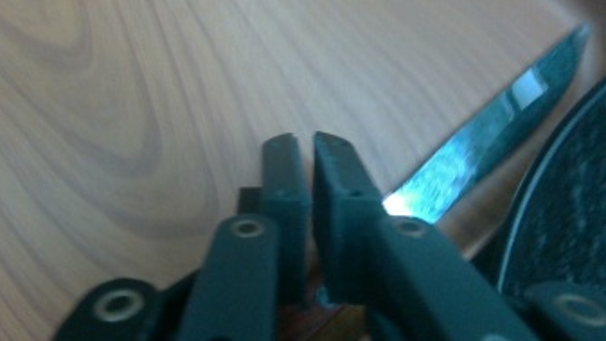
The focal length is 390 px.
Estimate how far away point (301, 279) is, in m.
0.076
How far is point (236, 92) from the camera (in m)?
0.131
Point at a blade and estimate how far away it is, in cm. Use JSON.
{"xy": [488, 139], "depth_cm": 11.9}
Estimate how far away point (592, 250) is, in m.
0.099
